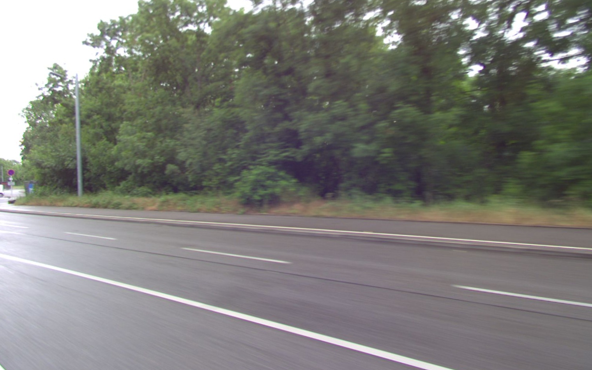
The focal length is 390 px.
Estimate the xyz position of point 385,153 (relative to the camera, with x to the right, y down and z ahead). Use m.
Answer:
(3.44, -1.19, 15.33)

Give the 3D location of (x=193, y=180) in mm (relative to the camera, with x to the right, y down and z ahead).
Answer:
(-5416, -247, 20256)

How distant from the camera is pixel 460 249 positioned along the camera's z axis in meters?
8.77

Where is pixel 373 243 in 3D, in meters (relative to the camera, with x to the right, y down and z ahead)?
(1.92, 1.41, 9.85)

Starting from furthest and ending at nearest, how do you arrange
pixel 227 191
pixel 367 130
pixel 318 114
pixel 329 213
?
pixel 227 191 → pixel 367 130 → pixel 318 114 → pixel 329 213

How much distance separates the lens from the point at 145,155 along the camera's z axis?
21.8 meters

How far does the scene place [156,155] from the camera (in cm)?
2210

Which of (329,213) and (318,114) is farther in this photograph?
(318,114)

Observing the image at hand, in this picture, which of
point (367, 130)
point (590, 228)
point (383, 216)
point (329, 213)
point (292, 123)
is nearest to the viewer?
point (590, 228)

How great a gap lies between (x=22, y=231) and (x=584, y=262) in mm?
15759

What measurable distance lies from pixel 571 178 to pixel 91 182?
2934cm

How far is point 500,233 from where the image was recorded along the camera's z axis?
9.88 m

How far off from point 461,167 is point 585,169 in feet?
13.4

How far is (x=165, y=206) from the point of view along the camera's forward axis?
1927cm

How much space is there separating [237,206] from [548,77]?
1330 centimetres

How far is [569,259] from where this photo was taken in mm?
7681

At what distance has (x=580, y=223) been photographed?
1032 cm

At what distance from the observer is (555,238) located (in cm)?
898

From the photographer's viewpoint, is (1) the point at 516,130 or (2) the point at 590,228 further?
(1) the point at 516,130

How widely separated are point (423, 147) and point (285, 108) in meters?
6.17

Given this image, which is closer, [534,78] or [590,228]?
[590,228]

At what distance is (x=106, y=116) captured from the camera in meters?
28.0

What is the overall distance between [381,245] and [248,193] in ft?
25.8
